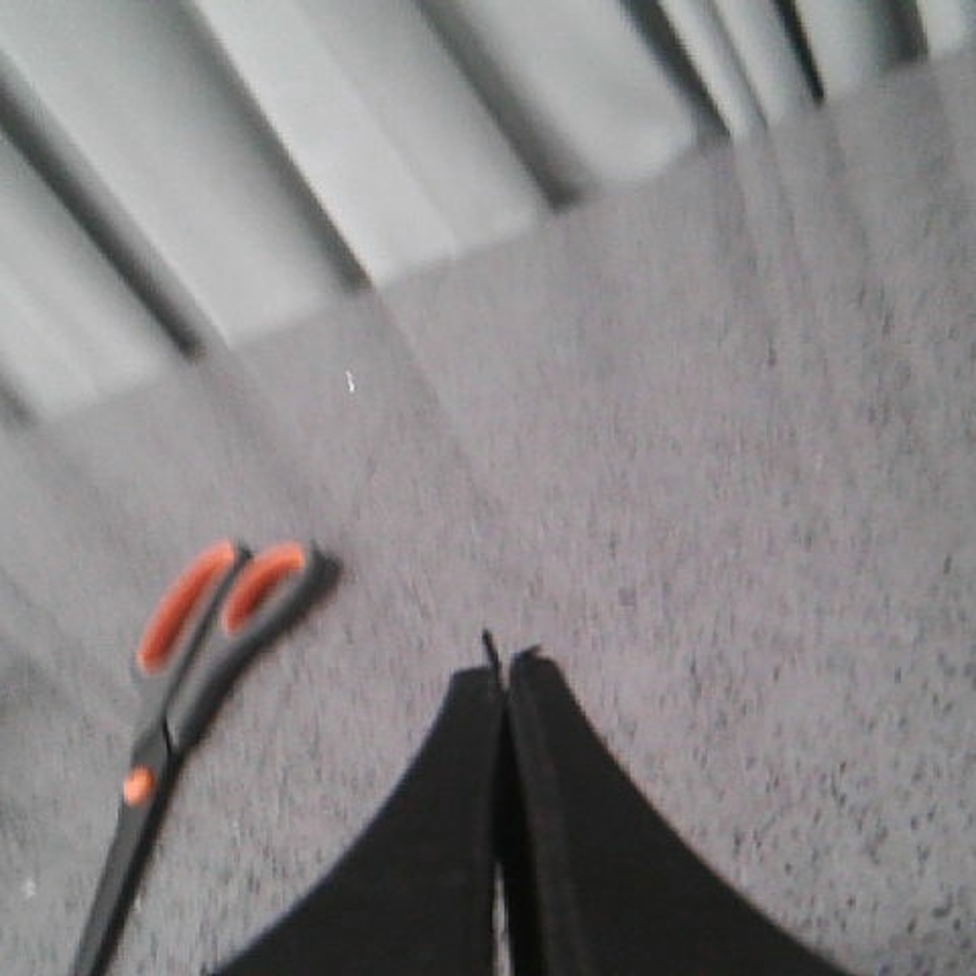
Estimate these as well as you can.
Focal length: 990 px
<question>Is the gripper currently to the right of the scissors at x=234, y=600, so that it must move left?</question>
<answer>Yes.</answer>
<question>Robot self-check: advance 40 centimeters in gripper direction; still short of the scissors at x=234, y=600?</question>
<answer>No.</answer>
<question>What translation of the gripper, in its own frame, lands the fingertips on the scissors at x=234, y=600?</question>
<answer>Left: 10.5 centimeters; down: 11.4 centimeters; forward: 24.7 centimeters.</answer>
